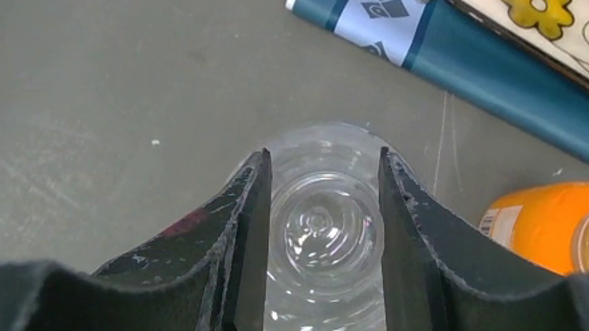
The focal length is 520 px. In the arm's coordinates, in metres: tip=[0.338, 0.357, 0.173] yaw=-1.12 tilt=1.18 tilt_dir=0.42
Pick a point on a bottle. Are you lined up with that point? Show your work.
Bottle: at (572, 227)
Where the gripper would land if lowered vertically: (315, 211)
Error right in the image ≈ 0.103 m
Error up in the image ≈ -0.014 m
Image right, in the arm's axes = (cos(yaw), sin(yaw)) = (cos(-1.12), sin(-1.12)) = (0.436, -0.900)
Image up, in the arm's axes = (-sin(yaw), cos(yaw)) = (0.900, 0.436)
Move = error right * image right + error up * image up = 0.103 * (0.436, -0.900) + (-0.014) * (0.900, 0.436) = (0.032, -0.099) m
Goal = tip + move = (0.338, 0.357) + (0.032, -0.099) = (0.370, 0.258) m
Distance to move = sqrt(0.032^2 + (-0.099)^2) = 0.104 m
Lined up (within 0.02 m)? 0.104 >= 0.02, so no
